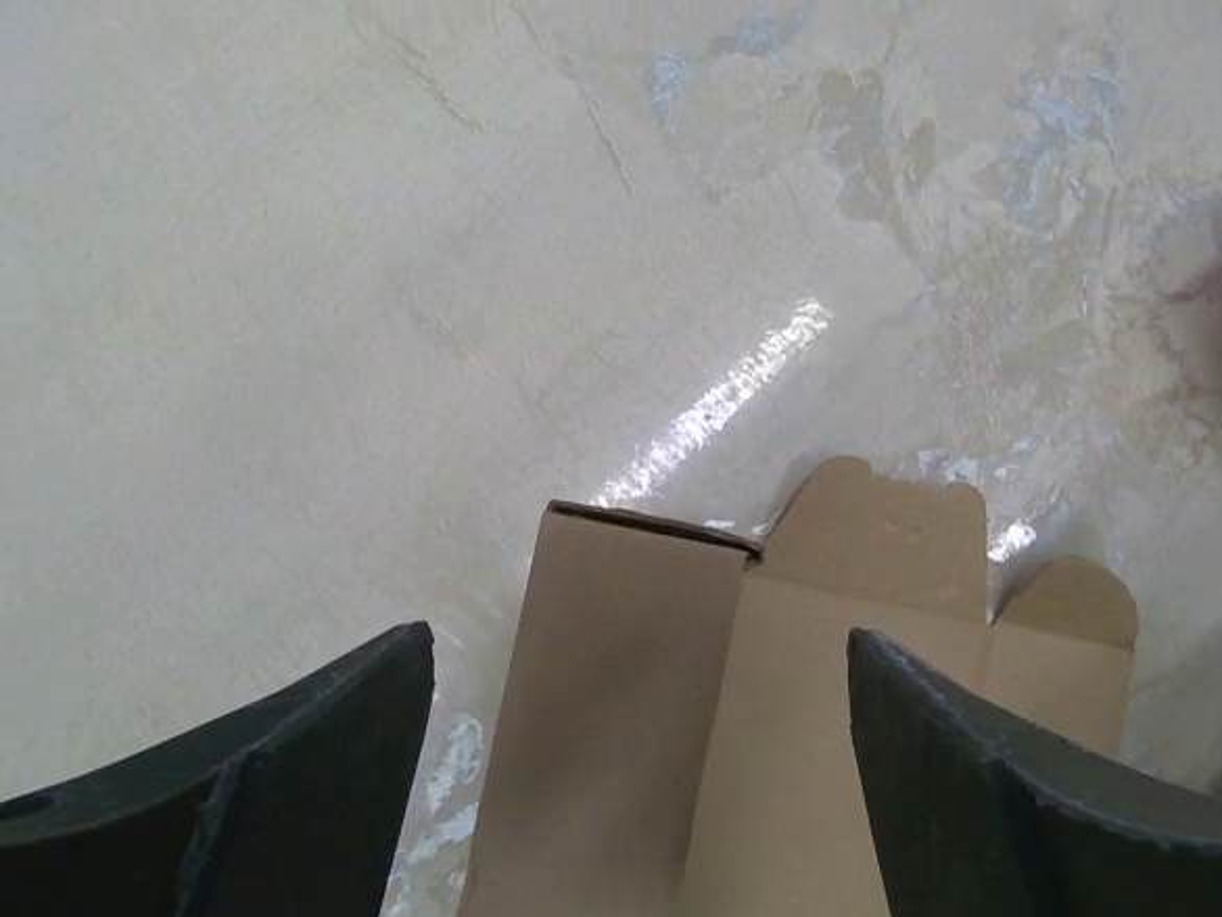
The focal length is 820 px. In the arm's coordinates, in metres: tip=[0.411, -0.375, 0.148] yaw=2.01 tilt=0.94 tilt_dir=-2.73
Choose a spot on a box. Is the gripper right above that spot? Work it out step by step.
Box: pixel (675, 844)
Where the gripper would land: (636, 634)
Error right in the image ≈ 0.008 m
Error up in the image ≈ -0.045 m
Image right, in the arm's axes = (cos(yaw), sin(yaw)) = (cos(2.01), sin(2.01)) = (-0.425, 0.905)
Image up, in the arm's axes = (-sin(yaw), cos(yaw)) = (-0.905, -0.425)
Move = error right × image right + error up × image up = 0.008 × (-0.425, 0.905) + (-0.045) × (-0.905, -0.425) = (0.037, 0.026) m
Goal = tip + move = (0.411, -0.375) + (0.037, 0.026) = (0.448, -0.349) m
Distance to move = √(0.037² + 0.026²) = 0.045 m
Lined up (within 0.02 m)? 0.045 ≥ 0.02, so no
